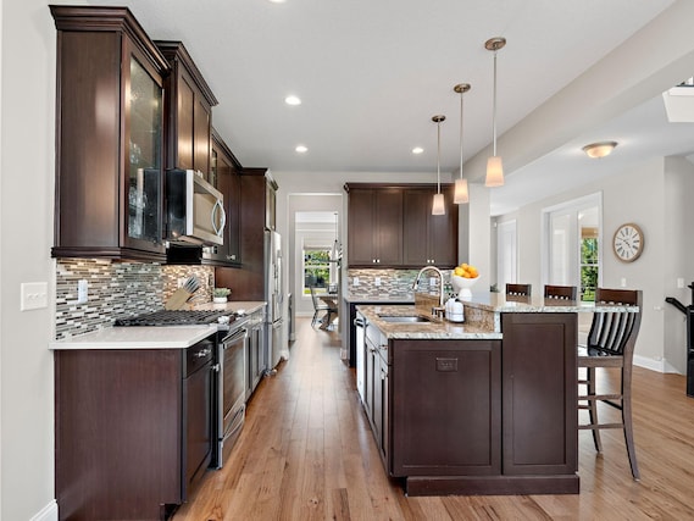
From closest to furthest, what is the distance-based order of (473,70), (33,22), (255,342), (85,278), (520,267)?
(33,22) → (85,278) → (473,70) → (255,342) → (520,267)

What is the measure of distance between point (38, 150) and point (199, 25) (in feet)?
3.95

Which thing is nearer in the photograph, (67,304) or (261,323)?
(67,304)

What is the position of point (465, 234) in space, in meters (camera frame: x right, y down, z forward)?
(1.58, -0.35, 5.46)

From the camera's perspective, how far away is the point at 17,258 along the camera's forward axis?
1.63 metres

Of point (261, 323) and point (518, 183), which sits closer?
point (261, 323)

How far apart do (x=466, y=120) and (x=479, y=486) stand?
3066 millimetres

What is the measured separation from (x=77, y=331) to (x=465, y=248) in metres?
4.56

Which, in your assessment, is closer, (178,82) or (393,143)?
(178,82)

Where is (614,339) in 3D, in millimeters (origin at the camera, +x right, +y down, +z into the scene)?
(1727, 513, 2671)

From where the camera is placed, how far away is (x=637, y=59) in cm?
251

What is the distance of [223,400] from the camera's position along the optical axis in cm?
253

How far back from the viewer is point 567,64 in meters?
2.84

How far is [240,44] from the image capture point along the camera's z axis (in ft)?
8.38

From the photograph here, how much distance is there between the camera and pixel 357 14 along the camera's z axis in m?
2.26

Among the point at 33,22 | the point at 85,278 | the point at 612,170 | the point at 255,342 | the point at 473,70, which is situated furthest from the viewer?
the point at 612,170

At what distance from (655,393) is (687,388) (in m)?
0.30

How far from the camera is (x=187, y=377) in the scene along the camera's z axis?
198 cm

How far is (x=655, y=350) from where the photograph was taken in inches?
201

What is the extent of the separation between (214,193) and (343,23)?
4.38 feet

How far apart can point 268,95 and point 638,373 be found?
5.21 meters

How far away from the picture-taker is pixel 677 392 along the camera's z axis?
421 centimetres

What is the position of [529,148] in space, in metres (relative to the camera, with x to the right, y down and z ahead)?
(1.69, -1.04, 3.78)
